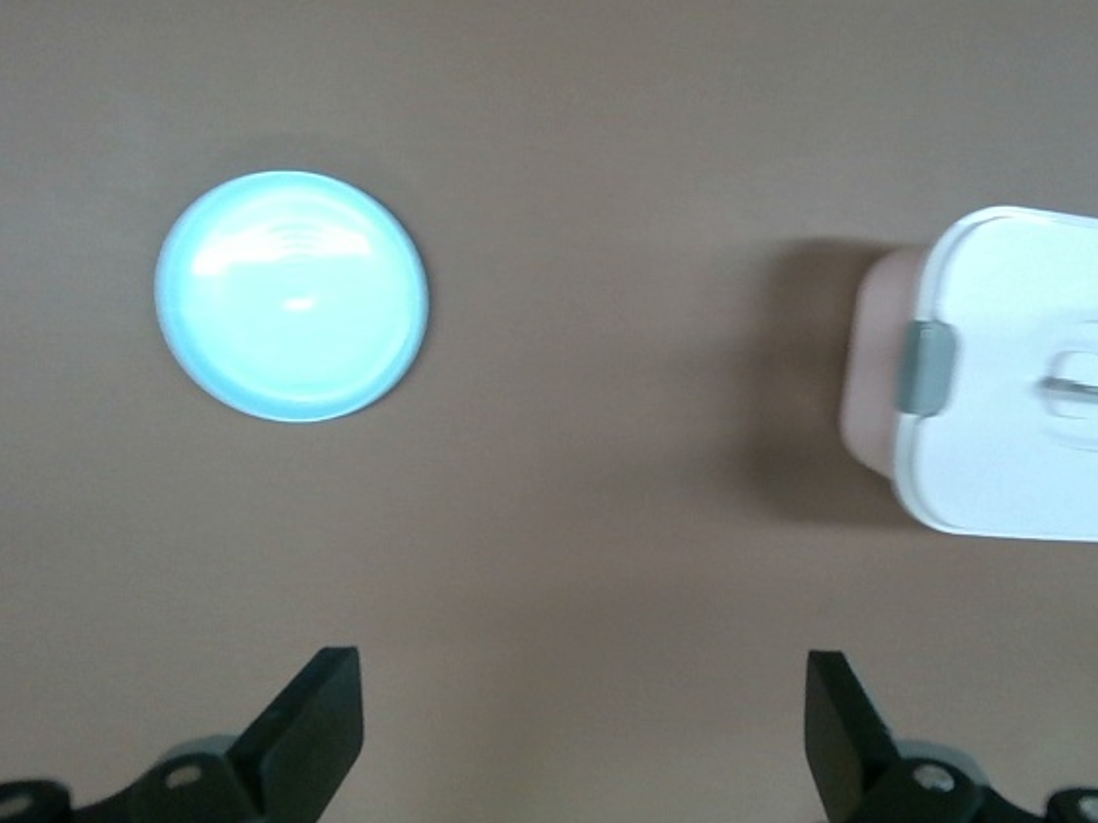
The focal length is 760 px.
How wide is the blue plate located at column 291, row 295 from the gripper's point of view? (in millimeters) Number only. 193
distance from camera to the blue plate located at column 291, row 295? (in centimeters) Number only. 57.2
